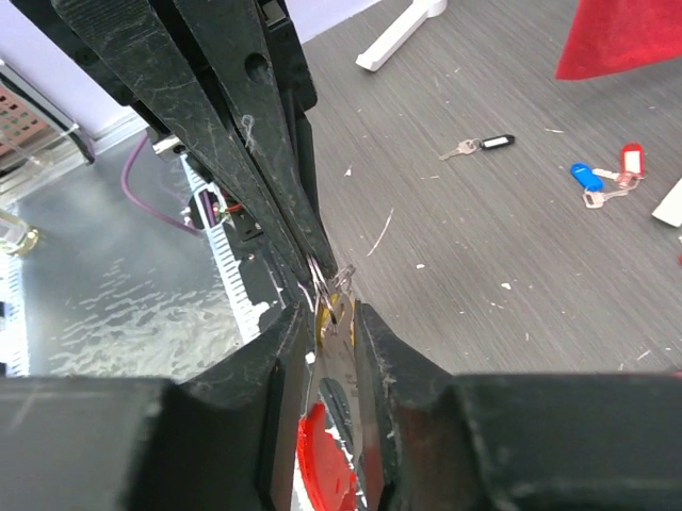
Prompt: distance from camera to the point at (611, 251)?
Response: 0.49m or so.

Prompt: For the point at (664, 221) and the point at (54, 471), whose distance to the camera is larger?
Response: Looks like the point at (664, 221).

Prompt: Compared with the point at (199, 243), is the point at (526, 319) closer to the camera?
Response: yes

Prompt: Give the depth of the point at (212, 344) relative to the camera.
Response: Maybe 0.57m.

